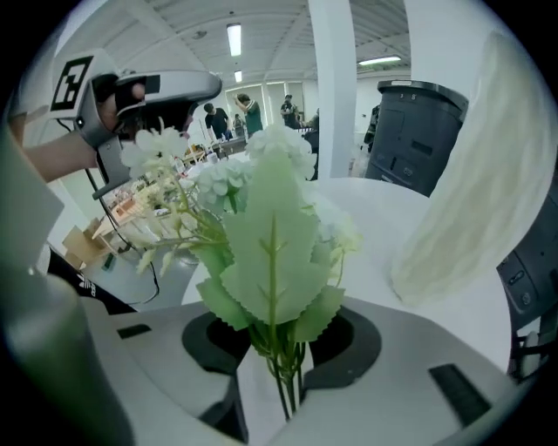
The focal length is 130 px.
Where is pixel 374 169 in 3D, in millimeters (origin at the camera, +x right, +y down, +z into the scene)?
(663, -387, 785)

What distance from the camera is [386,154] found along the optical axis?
2.101ft

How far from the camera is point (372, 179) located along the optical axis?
82.5 cm

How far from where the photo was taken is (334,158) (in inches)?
40.56

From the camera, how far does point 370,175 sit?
840 millimetres

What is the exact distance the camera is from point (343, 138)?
92.1cm

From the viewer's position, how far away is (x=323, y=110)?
0.842 m

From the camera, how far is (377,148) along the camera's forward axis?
699 millimetres

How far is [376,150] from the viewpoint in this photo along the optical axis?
71.9cm

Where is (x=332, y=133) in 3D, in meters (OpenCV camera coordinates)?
(0.404, -0.708, 0.880)

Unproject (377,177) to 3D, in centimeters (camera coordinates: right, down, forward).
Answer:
(67.2, -32.3, 76.8)

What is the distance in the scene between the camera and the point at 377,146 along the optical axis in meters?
0.701
